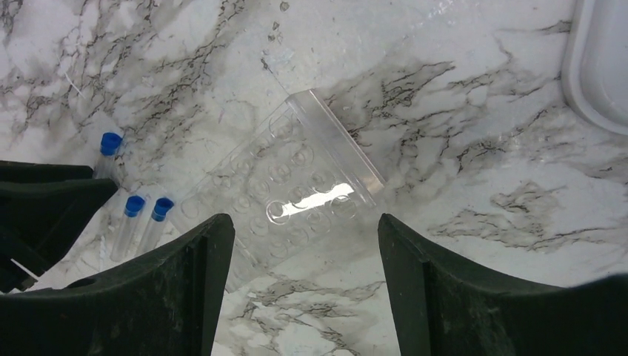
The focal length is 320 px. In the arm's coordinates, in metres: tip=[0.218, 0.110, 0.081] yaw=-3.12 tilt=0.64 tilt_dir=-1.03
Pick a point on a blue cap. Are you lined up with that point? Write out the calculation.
Blue cap: at (112, 140)
Where the gripper would land if it went straight down: (345, 176)
Gap right in the picture ≈ -0.201 m
Gap up in the picture ≈ 0.014 m
Picture right, in the arm's axes = (cos(yaw), sin(yaw)) = (cos(-3.12), sin(-3.12)) = (-1.000, -0.022)
Picture up, in the arm's axes = (-sin(yaw), cos(yaw)) = (0.022, -1.000)
Move = gap right · picture right + gap up · picture up = -0.201 · (-1.000, -0.022) + 0.014 · (0.022, -1.000) = (0.201, -0.010) m
Goal = tip + move = (0.218, 0.110) + (0.201, -0.010) = (0.419, 0.100) m
Length of the move = √(0.201² + (-0.010)²) = 0.201 m
Lined up (within 0.02 m)? 0.201 ≥ 0.02, so no
